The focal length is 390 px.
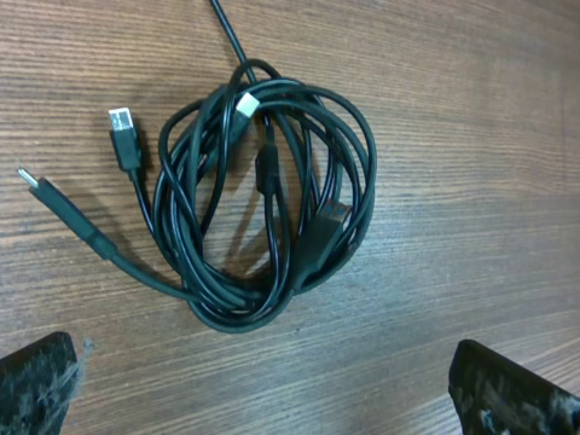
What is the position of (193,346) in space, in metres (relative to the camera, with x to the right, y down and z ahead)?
(-0.041, 0.055, 0.165)

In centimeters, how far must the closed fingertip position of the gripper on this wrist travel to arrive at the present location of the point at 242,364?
8.9

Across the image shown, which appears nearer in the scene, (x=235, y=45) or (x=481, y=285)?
(x=235, y=45)

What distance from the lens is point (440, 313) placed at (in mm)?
245

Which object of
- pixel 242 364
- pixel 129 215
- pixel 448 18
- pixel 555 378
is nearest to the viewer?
pixel 129 215

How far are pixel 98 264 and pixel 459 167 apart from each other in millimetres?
221

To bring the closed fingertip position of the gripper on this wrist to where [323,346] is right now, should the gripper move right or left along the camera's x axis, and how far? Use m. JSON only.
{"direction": "right", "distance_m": 0.023}

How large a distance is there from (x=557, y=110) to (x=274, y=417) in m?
0.32

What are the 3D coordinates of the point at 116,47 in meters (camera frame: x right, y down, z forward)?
(-0.069, -0.068, 0.153)

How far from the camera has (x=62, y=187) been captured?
0.14 meters

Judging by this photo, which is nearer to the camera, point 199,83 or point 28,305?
point 28,305

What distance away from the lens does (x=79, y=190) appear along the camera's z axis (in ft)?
0.47

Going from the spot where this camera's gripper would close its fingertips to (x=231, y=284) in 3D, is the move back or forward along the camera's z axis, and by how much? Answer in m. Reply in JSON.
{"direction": "forward", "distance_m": 0.066}

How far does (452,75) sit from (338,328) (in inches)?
7.02

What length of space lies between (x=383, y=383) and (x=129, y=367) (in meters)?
0.14

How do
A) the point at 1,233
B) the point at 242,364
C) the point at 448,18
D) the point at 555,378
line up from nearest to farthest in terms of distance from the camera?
the point at 1,233, the point at 242,364, the point at 448,18, the point at 555,378

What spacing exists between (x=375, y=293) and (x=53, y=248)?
0.16m

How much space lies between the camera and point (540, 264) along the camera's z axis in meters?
0.30

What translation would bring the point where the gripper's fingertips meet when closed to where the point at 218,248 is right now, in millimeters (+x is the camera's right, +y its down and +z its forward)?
(-26, -20, 77)

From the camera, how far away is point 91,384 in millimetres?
144

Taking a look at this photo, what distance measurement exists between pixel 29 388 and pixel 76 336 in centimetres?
7.4

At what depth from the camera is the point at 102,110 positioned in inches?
5.87

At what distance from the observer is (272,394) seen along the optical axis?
0.602 feet

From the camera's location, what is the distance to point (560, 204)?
0.32m

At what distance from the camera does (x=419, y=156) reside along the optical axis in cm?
24.1

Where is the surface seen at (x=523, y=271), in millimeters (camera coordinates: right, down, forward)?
(170, 39, 293)

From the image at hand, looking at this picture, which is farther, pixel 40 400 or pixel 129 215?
pixel 129 215
